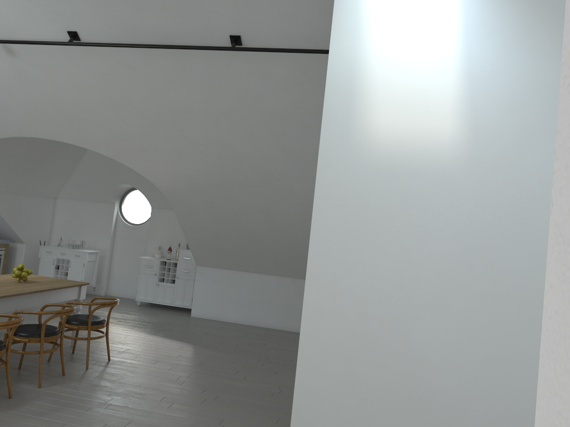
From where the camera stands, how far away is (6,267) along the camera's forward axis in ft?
31.6

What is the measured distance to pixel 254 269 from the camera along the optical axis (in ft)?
28.1

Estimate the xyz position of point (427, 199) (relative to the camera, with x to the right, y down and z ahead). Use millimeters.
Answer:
(940, 8, 3248)

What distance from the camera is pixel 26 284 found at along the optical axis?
18.4ft

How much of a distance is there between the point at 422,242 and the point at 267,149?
3340 mm

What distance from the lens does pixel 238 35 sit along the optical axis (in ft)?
16.6

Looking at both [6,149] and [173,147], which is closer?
[173,147]

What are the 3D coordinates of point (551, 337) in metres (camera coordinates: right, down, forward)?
(0.25, 0.13, 0.47)

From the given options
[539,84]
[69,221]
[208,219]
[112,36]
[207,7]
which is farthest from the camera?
[69,221]

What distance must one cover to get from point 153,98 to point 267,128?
143 centimetres

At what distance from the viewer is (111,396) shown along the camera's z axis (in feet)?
15.2

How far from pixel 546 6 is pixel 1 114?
6648 millimetres

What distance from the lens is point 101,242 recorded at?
33.0 feet

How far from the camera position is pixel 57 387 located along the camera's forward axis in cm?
471

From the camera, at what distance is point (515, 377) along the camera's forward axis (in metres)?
3.06

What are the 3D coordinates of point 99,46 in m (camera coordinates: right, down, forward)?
(-2.01, -1.65, 5.35)

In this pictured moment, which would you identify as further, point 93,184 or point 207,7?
point 93,184

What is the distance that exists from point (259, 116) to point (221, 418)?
3.29 metres

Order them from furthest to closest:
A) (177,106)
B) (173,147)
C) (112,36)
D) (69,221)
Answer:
(69,221), (173,147), (177,106), (112,36)

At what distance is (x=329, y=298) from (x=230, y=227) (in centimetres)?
456

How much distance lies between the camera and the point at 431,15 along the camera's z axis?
3342 millimetres

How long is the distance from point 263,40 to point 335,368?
10.9 ft

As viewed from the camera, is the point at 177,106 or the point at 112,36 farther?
the point at 177,106
